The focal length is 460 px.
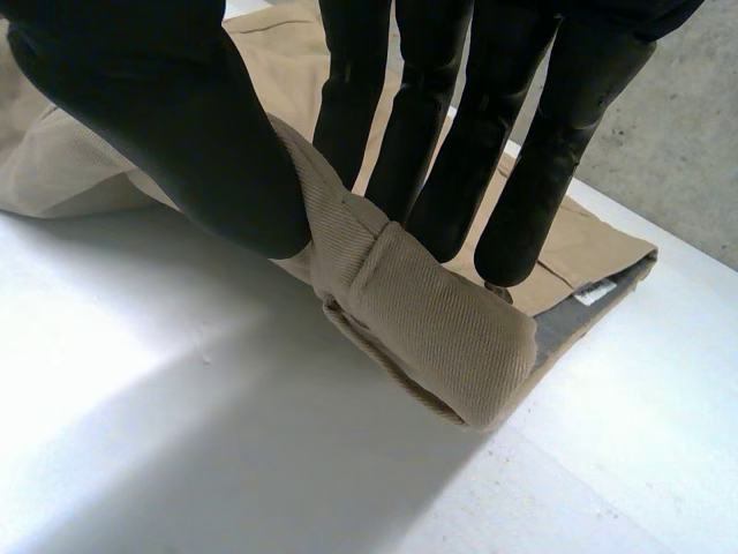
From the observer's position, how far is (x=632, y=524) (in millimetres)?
176

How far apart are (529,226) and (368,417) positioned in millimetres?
99

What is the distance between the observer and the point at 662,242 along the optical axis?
54.8cm

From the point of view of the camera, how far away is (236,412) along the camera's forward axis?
0.522 feet

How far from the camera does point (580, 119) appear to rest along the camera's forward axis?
0.341 ft

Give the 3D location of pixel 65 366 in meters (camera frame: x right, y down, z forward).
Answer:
(-0.101, 0.031, 0.151)

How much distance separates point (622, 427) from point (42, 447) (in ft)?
0.787

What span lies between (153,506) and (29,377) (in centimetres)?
5.9

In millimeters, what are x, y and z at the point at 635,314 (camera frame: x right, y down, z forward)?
(202, 31, 336)

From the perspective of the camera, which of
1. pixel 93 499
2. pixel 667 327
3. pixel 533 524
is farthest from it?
pixel 667 327

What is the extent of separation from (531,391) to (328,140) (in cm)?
15.6

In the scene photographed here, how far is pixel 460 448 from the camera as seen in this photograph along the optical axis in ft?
0.588

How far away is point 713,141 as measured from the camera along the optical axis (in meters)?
0.553

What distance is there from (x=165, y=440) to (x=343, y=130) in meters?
0.112

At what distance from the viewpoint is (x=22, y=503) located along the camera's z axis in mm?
121

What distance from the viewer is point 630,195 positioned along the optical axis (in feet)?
2.025

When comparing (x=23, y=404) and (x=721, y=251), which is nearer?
(x=23, y=404)

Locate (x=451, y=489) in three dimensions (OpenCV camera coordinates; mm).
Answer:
(31, 79, 164)

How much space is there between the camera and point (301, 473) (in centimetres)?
15.1

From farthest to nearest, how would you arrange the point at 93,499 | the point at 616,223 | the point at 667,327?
the point at 616,223 > the point at 667,327 > the point at 93,499

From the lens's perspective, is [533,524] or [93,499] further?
[533,524]

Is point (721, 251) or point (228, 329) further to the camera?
point (721, 251)

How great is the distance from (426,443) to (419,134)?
115 millimetres
